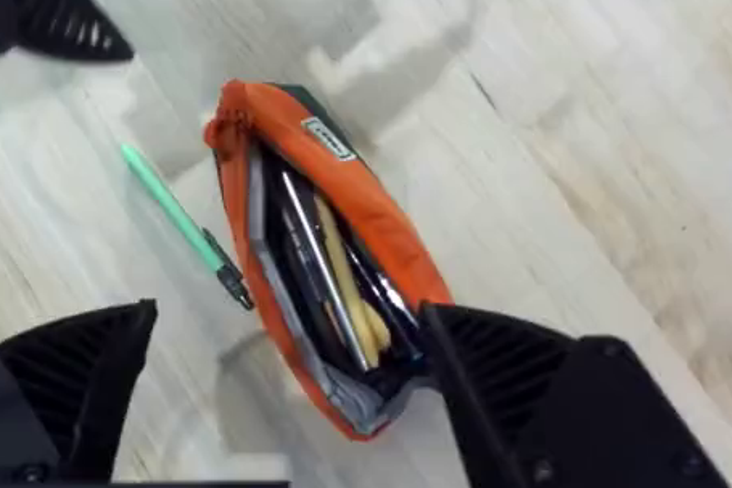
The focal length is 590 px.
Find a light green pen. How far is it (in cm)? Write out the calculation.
Position in the image: (205, 245)
Edge pixels: (125, 144), (253, 305)
Size in the image = √((253 − 125)² + (305 − 144)²) = 206 px
Actual size ≈ 14.7 cm
Distance = focal length × actual size ÷ size in the image = 590 × 14.7 ÷ 206 = 42.1 cm
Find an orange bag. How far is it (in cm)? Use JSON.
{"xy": [269, 116], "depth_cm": 34.6}
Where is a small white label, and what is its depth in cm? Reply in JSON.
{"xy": [319, 131], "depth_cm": 34.7}
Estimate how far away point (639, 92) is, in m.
0.388
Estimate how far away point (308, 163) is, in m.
0.335
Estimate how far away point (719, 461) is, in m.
0.368
